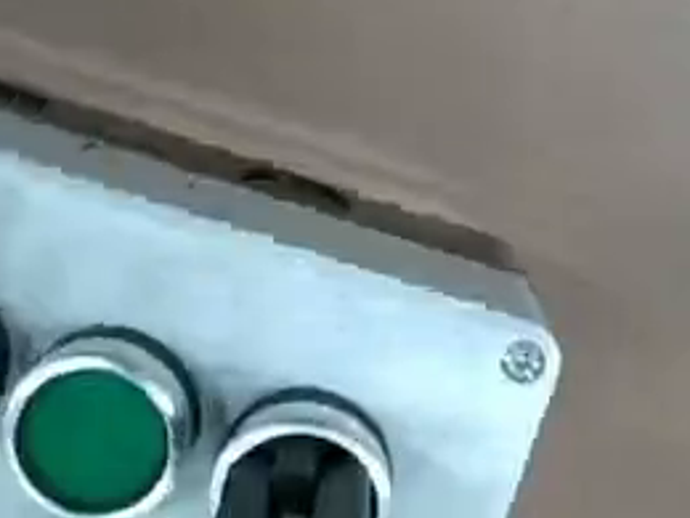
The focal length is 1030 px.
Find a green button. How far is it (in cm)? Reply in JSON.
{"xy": [88, 439], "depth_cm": 15.7}
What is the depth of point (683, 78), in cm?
22.5
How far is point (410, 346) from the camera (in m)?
0.165
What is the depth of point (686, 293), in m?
0.232
